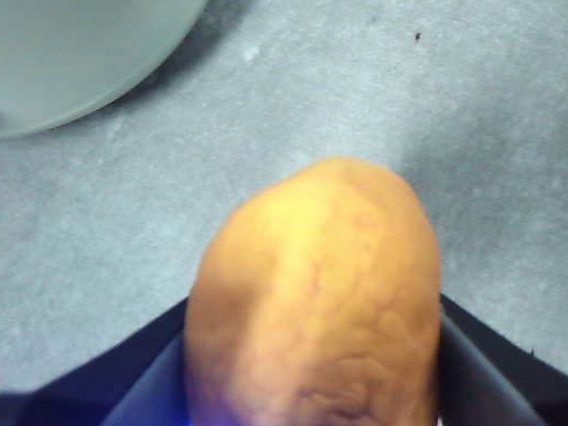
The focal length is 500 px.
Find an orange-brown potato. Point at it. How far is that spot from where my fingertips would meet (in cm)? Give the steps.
Where the fingertips would meet: pixel (316, 300), depth ≈ 13.4 cm
Orange-brown potato: pixel (313, 317), depth ≈ 8.1 cm
Ahead = object depth − fingertip depth = 8.1 − 13.4 = -5.3 cm
Right of the fingertips ≈ 0.0 cm
Down from the fingertips ≈ -0.8 cm
Straight-line distance = √(ahead² + right² + down²) = √((-5.3)² + 0.0² + (-0.8)²) = 5.4 cm
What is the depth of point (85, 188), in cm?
26.6
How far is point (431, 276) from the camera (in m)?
0.103
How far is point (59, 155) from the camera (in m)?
0.269
